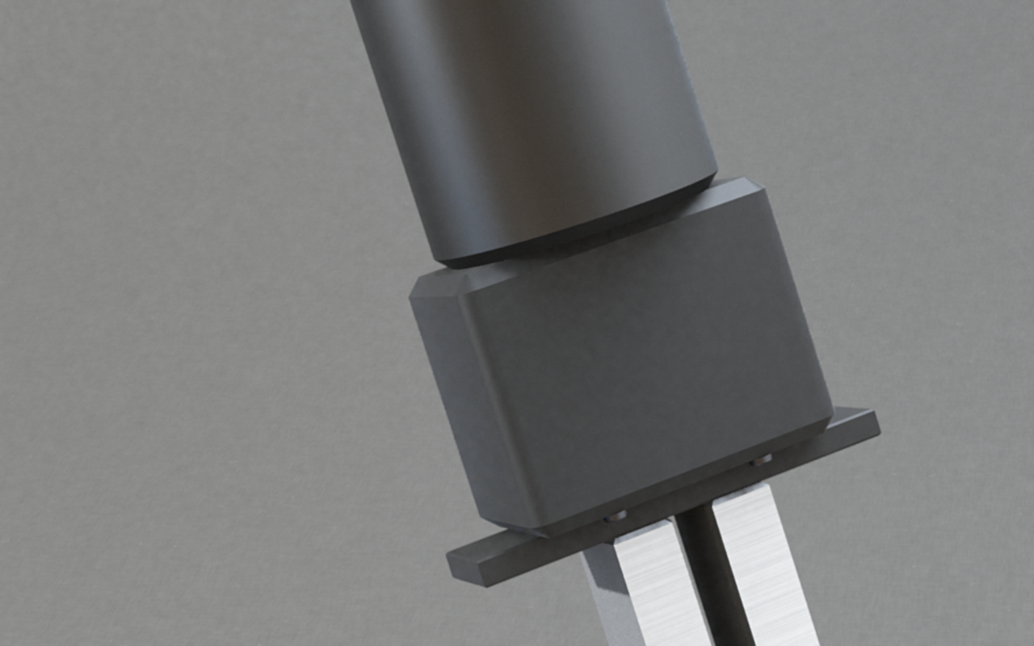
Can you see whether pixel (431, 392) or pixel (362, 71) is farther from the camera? I'd go with pixel (362, 71).
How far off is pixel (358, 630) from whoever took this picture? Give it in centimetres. Maybe 263 centimeters.
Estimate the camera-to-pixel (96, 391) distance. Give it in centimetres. Close to 320 centimeters.
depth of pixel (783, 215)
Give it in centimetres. Estimated at 350 centimeters.
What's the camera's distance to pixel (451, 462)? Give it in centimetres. That's 294 centimeters.
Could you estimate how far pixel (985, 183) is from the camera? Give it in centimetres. Looks like 354 centimeters.
